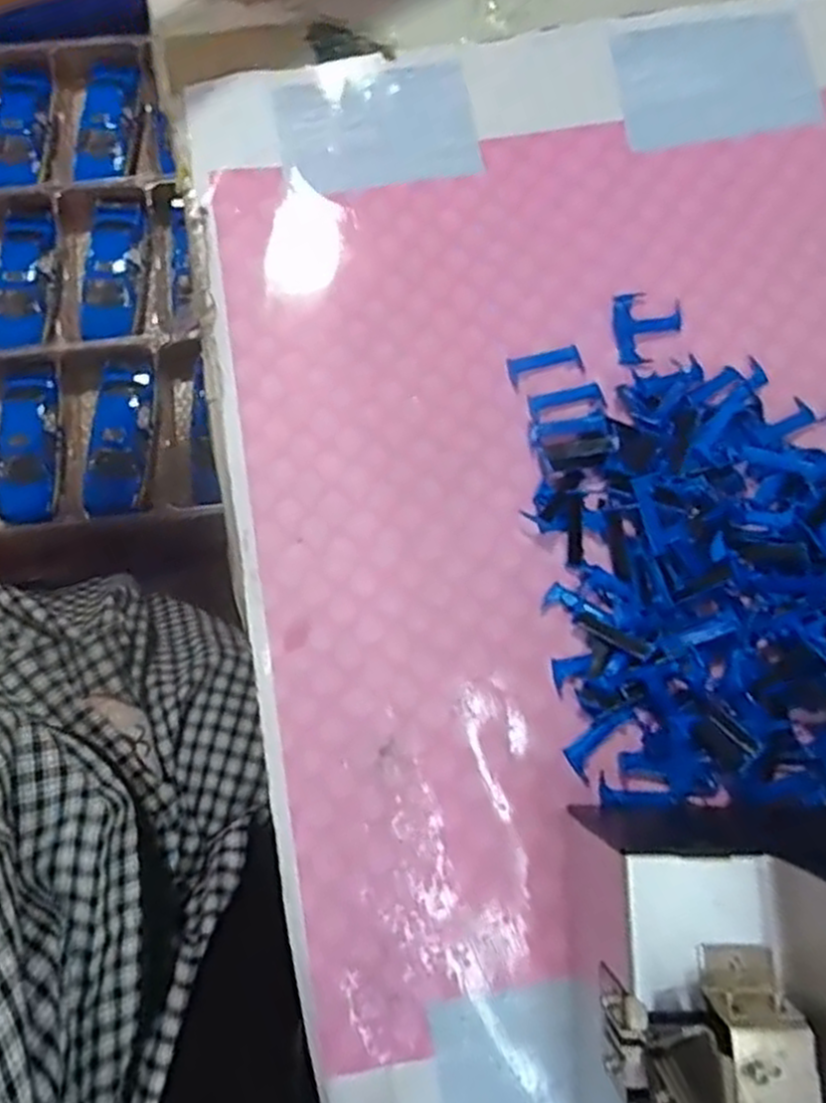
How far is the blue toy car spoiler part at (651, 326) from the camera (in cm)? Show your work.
Edge pixels: (634, 293), (634, 367)
Real size ~ 3.8 cm
Size in the image = 367 - 293 = 74 px
Focal length ~ 790 px
Depth = focal length * real size / size in the image = 790 * 3.8 / 74 = 40.6 cm
